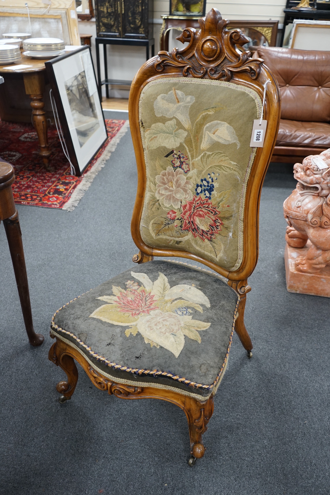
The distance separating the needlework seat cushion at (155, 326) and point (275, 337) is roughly 0.73 metres.
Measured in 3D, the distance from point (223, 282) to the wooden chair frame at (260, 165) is 0.38 metres.
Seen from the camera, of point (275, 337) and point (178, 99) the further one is point (275, 337).
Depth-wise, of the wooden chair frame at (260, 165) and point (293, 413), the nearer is the wooden chair frame at (260, 165).
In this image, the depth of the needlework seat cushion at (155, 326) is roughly 1.34 metres.
